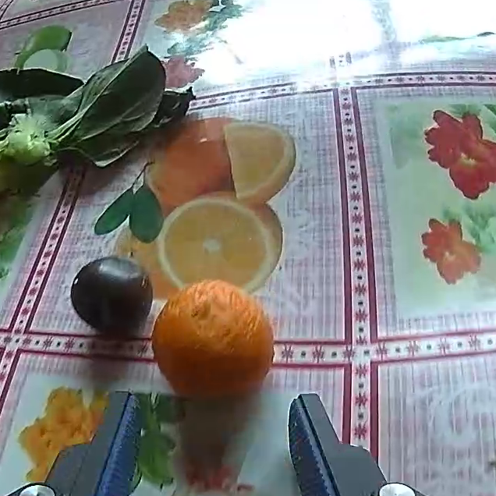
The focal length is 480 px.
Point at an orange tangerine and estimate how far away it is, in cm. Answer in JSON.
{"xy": [213, 338], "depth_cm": 12.5}
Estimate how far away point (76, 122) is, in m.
0.225
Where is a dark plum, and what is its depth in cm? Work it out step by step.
Location: (111, 293)
Edges: (101, 334), (121, 256)
Size in pixels = √((121 − 101)² + (334 − 256)²) = 81 px
Real size ≈ 2.7 cm
Depth = focal length × real size ÷ size in pixels = 480 × 2.7 ÷ 81 = 16.0 cm
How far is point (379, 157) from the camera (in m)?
0.175
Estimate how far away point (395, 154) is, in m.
0.173
